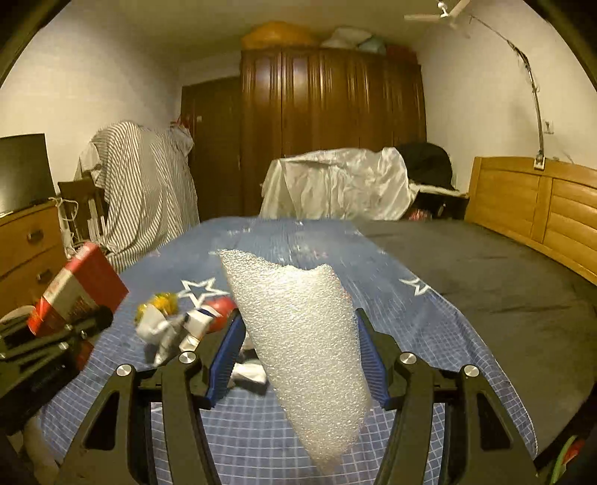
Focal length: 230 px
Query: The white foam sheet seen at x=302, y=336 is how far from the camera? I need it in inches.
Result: 4.6 inches
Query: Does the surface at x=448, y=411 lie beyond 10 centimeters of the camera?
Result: No
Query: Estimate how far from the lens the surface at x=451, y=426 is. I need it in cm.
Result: 4.8 centimeters
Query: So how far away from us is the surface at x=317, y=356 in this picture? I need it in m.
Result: 0.110 meters
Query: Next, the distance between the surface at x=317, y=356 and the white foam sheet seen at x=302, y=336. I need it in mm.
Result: 13 millimeters
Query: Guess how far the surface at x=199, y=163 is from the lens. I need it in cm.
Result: 243.3 centimeters
